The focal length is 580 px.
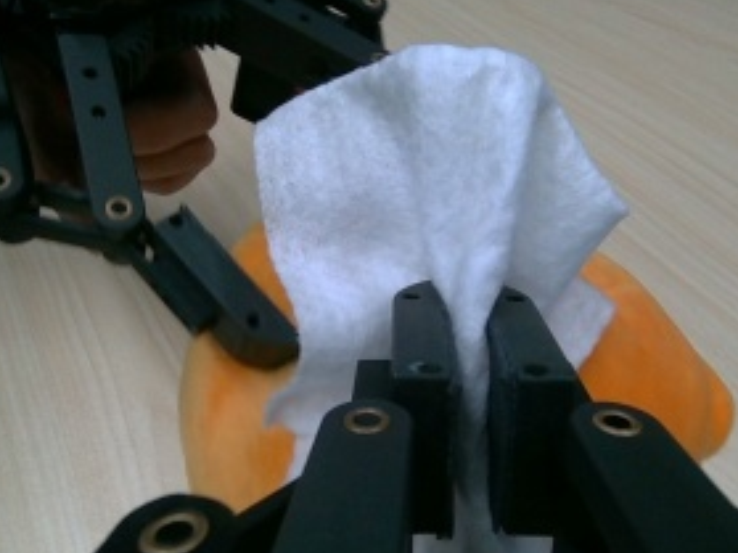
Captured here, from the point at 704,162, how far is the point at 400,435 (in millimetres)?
315

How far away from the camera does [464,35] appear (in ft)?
1.355

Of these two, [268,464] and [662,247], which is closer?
[268,464]

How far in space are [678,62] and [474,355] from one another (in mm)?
385

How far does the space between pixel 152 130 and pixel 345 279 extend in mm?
105

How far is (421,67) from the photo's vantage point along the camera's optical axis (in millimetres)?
101

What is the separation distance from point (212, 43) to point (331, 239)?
0.085m

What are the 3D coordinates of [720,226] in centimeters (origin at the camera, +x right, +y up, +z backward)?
(17.3, 2.5, -27.4)

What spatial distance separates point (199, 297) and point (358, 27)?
0.098 metres

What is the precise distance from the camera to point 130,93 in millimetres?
181

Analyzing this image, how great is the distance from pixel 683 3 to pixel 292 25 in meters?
0.419

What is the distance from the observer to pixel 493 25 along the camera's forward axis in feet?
1.388

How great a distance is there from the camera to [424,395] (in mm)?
73

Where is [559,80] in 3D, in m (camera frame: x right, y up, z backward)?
(0.124, 0.127, -0.369)

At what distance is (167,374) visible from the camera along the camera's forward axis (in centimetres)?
22.8

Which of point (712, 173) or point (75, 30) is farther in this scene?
point (712, 173)

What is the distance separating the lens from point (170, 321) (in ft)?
0.808

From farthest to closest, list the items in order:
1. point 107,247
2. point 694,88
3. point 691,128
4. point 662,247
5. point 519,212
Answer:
point 694,88, point 691,128, point 662,247, point 107,247, point 519,212

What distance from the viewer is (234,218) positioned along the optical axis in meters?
0.290

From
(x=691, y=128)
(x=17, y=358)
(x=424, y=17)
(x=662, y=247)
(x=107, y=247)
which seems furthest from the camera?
(x=424, y=17)

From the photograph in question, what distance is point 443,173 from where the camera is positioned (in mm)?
103

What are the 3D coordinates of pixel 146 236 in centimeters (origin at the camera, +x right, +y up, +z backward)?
(-5.0, 0.9, -13.2)

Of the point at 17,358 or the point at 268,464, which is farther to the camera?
the point at 17,358
